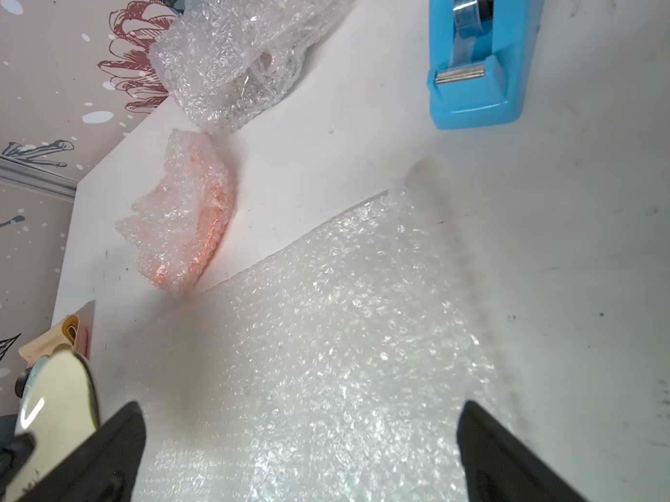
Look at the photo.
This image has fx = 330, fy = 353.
<question>Which of the spot at pixel (199, 261) and the spot at pixel (637, 215) is the camera farther from?</question>
<answer>The spot at pixel (199, 261)</answer>
<question>Range to the spot at pixel (482, 477)?</question>
<answer>9.1 centimeters</answer>
<question>Quick one: depth of the spot at pixel (244, 125)?</question>
<answer>36.1 centimeters</answer>
